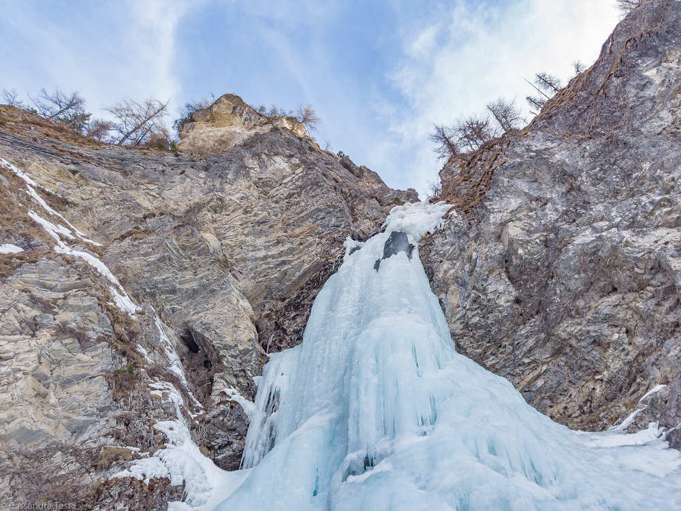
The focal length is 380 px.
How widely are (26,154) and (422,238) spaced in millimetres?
11607

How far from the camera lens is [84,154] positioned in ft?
40.3

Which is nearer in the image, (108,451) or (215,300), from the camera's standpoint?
(108,451)

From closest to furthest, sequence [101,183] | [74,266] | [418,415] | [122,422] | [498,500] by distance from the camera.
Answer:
[498,500], [418,415], [122,422], [74,266], [101,183]

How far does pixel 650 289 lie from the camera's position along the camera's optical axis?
23.3ft

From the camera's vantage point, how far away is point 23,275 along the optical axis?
7156 mm

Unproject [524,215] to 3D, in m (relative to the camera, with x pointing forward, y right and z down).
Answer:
(9.43, 4.53, -0.98)

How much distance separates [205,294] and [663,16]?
15689 mm

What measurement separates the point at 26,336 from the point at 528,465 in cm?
799

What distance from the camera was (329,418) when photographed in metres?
6.87

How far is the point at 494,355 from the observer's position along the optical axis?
8648 mm

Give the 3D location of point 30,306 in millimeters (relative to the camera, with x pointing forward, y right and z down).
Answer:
(6816, -5509, 913)

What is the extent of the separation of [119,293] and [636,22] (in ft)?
54.9

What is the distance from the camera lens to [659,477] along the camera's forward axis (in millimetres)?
4402

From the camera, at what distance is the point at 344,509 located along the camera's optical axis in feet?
15.8

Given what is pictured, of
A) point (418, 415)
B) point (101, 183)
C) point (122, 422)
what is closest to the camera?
point (418, 415)

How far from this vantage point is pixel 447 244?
1030 cm

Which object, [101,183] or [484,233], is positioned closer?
[484,233]

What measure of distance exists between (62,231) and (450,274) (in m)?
9.68

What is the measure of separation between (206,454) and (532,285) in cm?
805

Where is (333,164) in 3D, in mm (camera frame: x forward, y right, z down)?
(17000, -317, -4027)

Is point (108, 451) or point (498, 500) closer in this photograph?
point (498, 500)

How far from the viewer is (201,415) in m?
8.56
